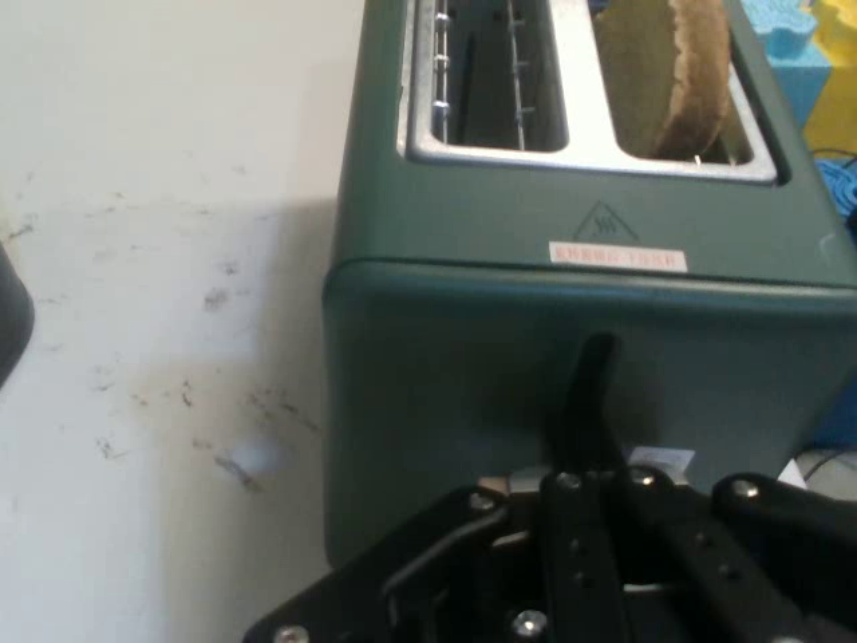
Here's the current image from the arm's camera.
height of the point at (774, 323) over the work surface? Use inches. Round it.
About 6 inches
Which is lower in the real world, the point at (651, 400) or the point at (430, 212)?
The point at (651, 400)
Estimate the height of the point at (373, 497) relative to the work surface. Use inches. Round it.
About 3 inches
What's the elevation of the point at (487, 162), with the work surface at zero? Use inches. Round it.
About 6 inches
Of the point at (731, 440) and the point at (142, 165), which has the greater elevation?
The point at (731, 440)
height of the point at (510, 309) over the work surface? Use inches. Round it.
About 6 inches
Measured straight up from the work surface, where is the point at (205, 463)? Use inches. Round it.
About 0 inches
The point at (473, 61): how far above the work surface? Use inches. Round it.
About 4 inches
